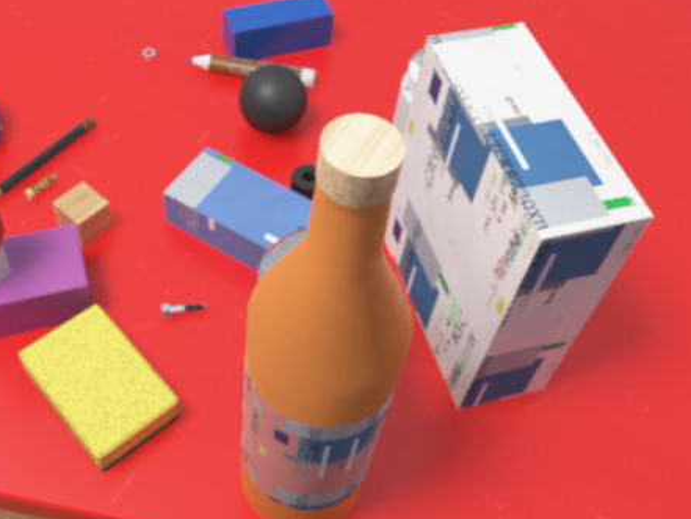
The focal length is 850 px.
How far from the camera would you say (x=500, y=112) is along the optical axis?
1.559 feet

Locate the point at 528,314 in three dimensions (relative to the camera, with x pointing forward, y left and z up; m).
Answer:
(0.492, -0.103, -0.031)

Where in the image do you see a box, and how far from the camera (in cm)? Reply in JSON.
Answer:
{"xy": [505, 214], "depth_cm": 45.8}

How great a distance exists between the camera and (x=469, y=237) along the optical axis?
1.665 ft

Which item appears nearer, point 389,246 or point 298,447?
point 298,447

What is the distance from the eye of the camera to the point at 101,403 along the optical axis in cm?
52.5

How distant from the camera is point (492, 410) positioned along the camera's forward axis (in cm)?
58.4

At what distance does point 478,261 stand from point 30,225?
33.9 cm

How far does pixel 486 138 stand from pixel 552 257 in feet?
0.238

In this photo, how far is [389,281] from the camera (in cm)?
36.1

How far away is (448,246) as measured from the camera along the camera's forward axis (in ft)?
1.769

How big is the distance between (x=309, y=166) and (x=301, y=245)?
0.327m

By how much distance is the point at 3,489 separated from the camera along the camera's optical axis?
20.17 inches

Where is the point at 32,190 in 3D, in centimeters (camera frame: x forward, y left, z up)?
(63.8, 24.0, 5.3)

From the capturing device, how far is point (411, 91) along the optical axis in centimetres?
61.2

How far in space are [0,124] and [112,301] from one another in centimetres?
19.4
